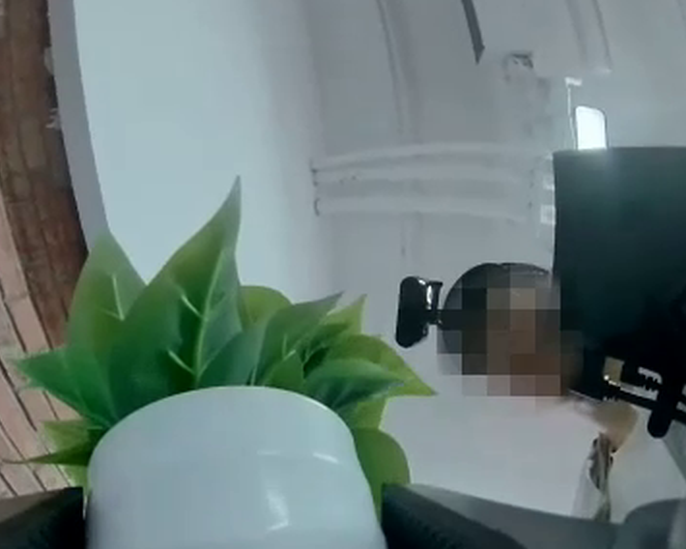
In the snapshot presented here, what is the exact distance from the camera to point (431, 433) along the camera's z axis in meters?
2.066

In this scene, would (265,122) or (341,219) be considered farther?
(341,219)

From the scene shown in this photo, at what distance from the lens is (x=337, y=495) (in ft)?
0.201

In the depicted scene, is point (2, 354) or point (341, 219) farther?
point (341, 219)

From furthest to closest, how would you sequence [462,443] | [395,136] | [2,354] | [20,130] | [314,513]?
[462,443], [395,136], [20,130], [2,354], [314,513]

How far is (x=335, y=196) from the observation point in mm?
1756

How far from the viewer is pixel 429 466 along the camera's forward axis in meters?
2.066

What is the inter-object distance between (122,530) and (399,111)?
196.8cm

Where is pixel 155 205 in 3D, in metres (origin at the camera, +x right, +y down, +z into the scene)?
(-0.397, -0.176, 0.568)

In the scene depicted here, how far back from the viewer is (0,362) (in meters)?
0.270

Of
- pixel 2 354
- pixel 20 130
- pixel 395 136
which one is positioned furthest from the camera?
pixel 395 136

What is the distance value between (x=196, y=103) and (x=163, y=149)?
0.214 metres

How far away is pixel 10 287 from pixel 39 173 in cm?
24.9

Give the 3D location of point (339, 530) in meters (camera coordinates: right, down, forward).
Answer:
(0.004, 0.057, 0.053)

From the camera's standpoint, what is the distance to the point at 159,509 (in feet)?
0.130

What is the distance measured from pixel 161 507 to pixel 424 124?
6.342ft

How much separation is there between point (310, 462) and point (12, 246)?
656 millimetres

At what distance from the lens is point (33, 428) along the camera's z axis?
305 mm

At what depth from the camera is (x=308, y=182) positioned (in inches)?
62.80

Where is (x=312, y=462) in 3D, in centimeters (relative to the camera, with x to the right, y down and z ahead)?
(-0.5, 4.7, 6.5)

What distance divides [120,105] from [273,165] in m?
0.730

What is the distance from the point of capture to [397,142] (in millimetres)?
1726

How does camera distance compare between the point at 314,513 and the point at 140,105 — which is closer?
the point at 314,513
